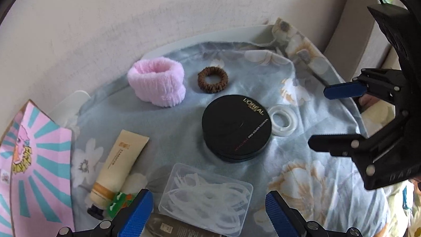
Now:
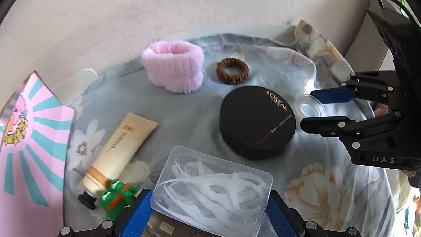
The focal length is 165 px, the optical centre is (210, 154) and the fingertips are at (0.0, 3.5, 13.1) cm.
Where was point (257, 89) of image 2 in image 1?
[234, 98]
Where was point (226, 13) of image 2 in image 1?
[203, 22]
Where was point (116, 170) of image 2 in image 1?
[117, 183]
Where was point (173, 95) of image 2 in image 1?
[160, 109]
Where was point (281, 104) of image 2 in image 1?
[257, 109]
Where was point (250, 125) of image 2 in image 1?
[230, 133]
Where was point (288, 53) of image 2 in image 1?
[265, 55]
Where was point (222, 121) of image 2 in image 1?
[205, 130]
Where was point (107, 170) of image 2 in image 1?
[110, 184]
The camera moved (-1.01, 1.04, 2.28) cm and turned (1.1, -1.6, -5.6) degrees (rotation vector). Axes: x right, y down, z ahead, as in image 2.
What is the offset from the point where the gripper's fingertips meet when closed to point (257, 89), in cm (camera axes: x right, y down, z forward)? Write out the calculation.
Match in image 1: (234, 98)
Lens distortion: too large to triangulate
Depth by eye ~ 17.2 cm
Right of the camera ~ 5.3 cm
Down from the camera ~ -7.3 cm
Offset = (right, down, depth) - fingertips = (5.3, -7.3, 17.2) - (0.0, 3.5, 13.1) = (5.3, -10.8, 4.1) cm
Would closing now pinch that exact spot? no
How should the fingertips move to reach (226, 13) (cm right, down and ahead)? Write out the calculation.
Match in image 1: (203, 22)
Lens distortion: too large to triangulate
Depth by eye ~ 18.9 cm
Right of the camera ~ 2.7 cm
Down from the camera ~ -22.2 cm
Offset = (right, down, depth) - fingertips = (2.7, -22.2, 18.9) - (0.0, 3.5, 13.1) = (2.7, -25.7, 5.8) cm
Would closing now pinch that exact spot? no
